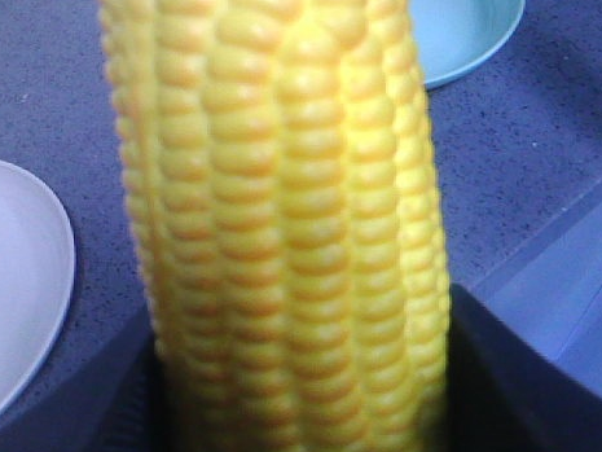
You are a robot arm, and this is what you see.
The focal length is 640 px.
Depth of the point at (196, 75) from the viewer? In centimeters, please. approximately 7.7 cm
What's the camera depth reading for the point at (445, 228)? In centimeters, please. approximately 39.1 cm
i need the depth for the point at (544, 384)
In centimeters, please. approximately 8.6 cm
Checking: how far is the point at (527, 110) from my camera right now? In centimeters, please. approximately 43.5 cm
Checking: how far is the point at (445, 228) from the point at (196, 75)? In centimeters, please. approximately 33.0 cm
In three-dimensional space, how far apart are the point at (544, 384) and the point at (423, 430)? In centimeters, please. approximately 1.9 cm
